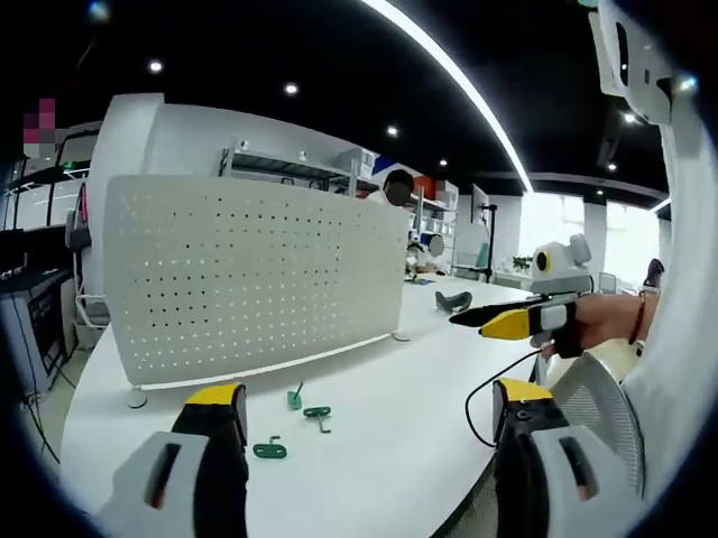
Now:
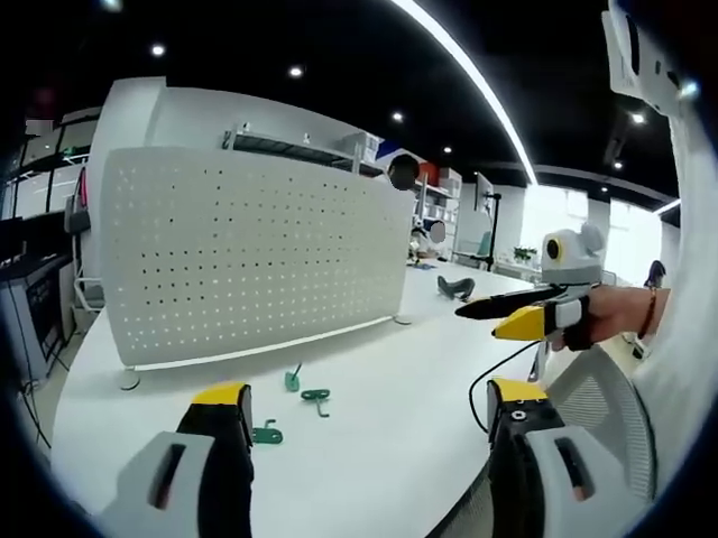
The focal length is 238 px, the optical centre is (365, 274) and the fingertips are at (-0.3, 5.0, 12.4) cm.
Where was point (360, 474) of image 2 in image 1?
[361, 486]
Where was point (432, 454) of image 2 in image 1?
[431, 465]
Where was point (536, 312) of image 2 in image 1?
[521, 313]
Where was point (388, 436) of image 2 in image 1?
[388, 450]
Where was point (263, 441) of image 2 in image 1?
[267, 456]
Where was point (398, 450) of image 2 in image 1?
[398, 462]
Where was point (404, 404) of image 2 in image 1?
[403, 418]
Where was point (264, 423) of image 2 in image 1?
[269, 439]
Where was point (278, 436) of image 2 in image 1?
[282, 451]
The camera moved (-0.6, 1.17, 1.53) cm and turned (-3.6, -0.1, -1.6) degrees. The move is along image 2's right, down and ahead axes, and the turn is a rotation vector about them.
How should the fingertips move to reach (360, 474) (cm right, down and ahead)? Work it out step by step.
Same point in image 1: (361, 486)
Lens distortion: too large to triangulate
Depth ≈ 19.9 cm
Right of the camera ≈ -0.5 cm
Down from the camera ≈ 22.8 cm
From the fingertips = (right, down, depth) − fingertips = (-0.5, 22.8, 19.9) − (-0.3, 5.0, 12.4) = (-0.2, 17.8, 7.5) cm
Between the fingers? no
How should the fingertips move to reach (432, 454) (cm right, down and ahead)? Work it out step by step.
Same point in image 1: (431, 465)
Lens distortion: too large to triangulate
Depth ≈ 23.1 cm
Right of the camera ≈ 8.6 cm
Down from the camera ≈ 23.1 cm
From the fingertips = (right, down, depth) − fingertips = (8.6, 23.1, 23.1) − (-0.3, 5.0, 12.4) = (8.9, 18.1, 10.7) cm
Between the fingers? no
